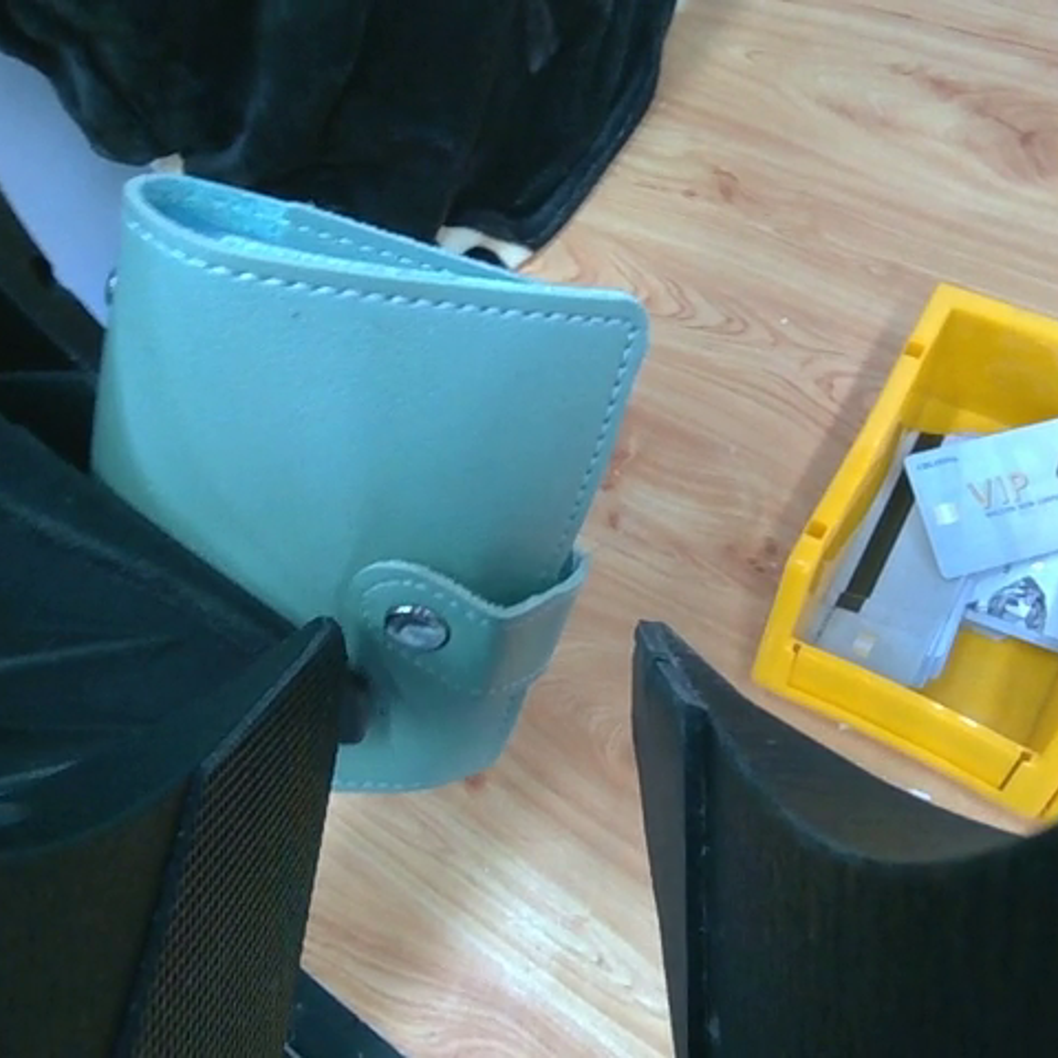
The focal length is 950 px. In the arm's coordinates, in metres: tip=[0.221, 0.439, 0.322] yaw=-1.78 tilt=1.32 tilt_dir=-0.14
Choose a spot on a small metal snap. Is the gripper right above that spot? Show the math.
Small metal snap: at (415, 627)
Going straight down, the gripper lands at: (495, 655)
Error right in the picture ≈ -0.011 m
Error up in the picture ≈ 0.003 m
Picture right, in the arm's axes = (cos(yaw), sin(yaw)) = (cos(-1.78), sin(-1.78)) = (-0.208, -0.978)
Picture up, in the arm's axes = (-sin(yaw), cos(yaw)) = (0.978, -0.208)
Move = error right × picture right + error up × picture up = -0.011 × (-0.208, -0.978) + 0.003 × (0.978, -0.208) = (0.005, 0.010) m
Goal = tip + move = (0.221, 0.439) + (0.005, 0.010) = (0.226, 0.449) m
Length of the move = √(0.005² + 0.010²) = 0.011 m
Lined up (within 0.02 m)? 0.011 < 0.02, so yes
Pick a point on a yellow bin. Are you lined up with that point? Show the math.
Yellow bin: at (999, 369)
Going straight down, the gripper lands at: (495, 655)
Error right in the picture ≈ 0.153 m
Error up in the picture ≈ 0.191 m
Picture right, in the arm's axes = (cos(yaw), sin(yaw)) = (cos(-1.78), sin(-1.78)) = (-0.208, -0.978)
Picture up, in the arm's axes = (-sin(yaw), cos(yaw)) = (0.978, -0.208)
Move = error right × picture right + error up × picture up = 0.153 × (-0.208, -0.978) + 0.191 × (0.978, -0.208) = (0.155, -0.189) m
Goal = tip + move = (0.221, 0.439) + (0.155, -0.189) = (0.376, 0.250) m
Length of the move = √(0.155² + (-0.189)²) = 0.244 m
Lined up (within 0.02 m)? 0.244 ≥ 0.02, so no
